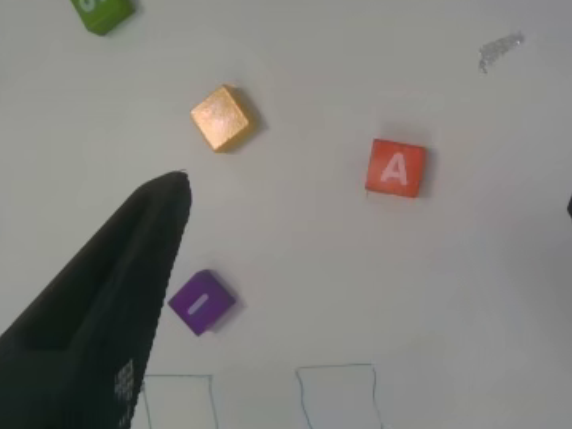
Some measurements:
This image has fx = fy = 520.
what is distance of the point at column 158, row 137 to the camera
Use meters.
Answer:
I'd say 0.348 meters.
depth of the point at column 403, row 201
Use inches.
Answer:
Roughly 12.1 inches from the viewpoint.
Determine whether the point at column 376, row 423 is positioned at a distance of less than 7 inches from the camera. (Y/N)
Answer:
N
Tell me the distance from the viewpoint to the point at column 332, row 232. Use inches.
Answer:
I'd estimate 12.6 inches.
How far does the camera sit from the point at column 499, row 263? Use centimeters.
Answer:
Roughly 29.4 centimeters.
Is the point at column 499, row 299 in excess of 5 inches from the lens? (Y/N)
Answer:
Y
